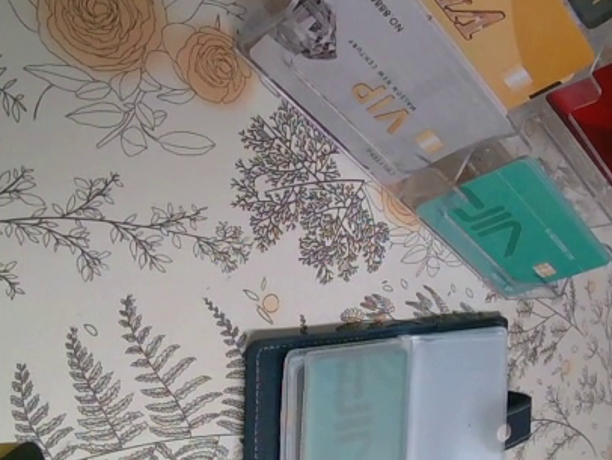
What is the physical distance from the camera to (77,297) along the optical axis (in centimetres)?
18.6

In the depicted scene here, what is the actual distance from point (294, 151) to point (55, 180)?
0.09 metres

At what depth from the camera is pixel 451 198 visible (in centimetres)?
25.3

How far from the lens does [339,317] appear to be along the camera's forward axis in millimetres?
248

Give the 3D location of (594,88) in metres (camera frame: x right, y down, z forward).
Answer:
(0.119, -0.058, 0.240)

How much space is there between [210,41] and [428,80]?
0.259 feet

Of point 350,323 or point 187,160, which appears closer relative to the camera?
point 187,160

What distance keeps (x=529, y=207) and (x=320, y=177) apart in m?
0.09

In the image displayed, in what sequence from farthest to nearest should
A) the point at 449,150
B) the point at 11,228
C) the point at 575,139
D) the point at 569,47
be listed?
the point at 575,139 → the point at 449,150 → the point at 569,47 → the point at 11,228

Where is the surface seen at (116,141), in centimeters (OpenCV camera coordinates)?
(-6.1, -2.9, 19.3)

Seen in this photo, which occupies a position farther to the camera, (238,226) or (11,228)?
(238,226)

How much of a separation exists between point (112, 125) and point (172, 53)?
3.3 cm

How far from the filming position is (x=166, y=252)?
203 millimetres

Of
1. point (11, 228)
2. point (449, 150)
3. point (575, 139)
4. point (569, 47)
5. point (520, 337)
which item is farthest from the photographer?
point (520, 337)

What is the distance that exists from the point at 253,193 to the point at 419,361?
0.11 m

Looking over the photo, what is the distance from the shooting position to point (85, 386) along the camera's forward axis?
18.7cm

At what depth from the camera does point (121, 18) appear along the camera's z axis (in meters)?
0.19

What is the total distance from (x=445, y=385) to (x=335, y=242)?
0.09m

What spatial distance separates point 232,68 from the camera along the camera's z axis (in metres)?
0.22

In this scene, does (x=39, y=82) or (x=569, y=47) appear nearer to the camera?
(x=39, y=82)

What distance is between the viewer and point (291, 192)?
0.23m

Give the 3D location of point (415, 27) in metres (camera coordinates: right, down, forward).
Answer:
(0.037, -0.067, 0.198)

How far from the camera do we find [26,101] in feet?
0.58
